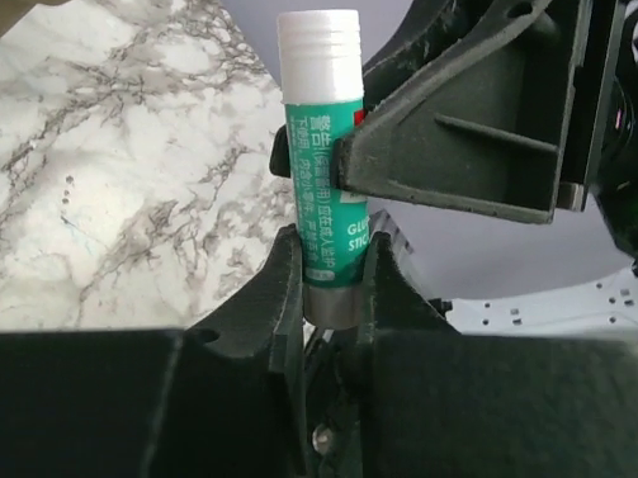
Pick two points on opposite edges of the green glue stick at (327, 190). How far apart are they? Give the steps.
True size ≈ 7.9 cm
Opposite edges: (317, 10), (336, 329)
Size in pixels = √((336 − 317)² + (329 − 10)²) = 320 px
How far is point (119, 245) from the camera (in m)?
0.409
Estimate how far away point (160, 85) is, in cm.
52.6
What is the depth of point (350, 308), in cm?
13.0
